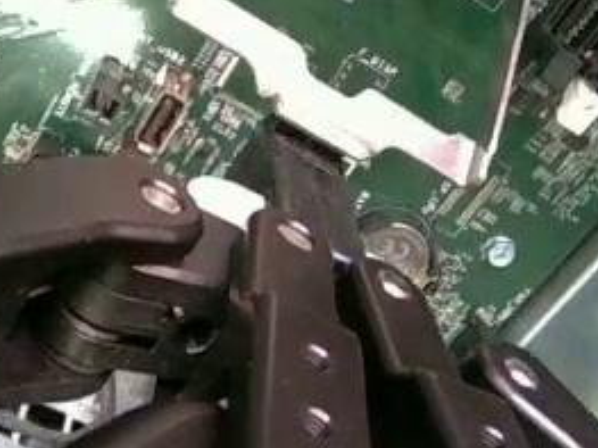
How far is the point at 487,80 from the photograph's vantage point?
0.670ft

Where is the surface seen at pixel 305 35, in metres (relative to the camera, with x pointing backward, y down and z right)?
(-0.196, -0.041, 0.001)

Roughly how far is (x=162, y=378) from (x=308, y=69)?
9.8cm

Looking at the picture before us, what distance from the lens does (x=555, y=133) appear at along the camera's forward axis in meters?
0.21

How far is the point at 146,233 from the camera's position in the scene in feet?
0.36

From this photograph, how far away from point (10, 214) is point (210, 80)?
107 mm

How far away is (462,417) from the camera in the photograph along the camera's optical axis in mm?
102

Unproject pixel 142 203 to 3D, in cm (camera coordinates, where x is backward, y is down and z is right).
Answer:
(-11.5, -0.3, -2.0)

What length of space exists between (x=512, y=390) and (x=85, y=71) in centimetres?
11.8

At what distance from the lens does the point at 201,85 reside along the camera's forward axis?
0.20 meters

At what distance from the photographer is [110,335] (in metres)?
0.11

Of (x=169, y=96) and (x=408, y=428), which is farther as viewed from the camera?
(x=169, y=96)

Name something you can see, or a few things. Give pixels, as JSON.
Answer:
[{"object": "thin silver windowed cpu cover", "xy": [280, 60]}]

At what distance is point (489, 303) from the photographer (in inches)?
9.15

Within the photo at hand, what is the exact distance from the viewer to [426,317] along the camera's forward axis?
5.22 inches

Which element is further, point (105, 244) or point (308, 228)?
point (308, 228)

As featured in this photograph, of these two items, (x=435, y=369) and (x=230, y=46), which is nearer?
(x=435, y=369)

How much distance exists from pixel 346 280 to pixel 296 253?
1.5 centimetres
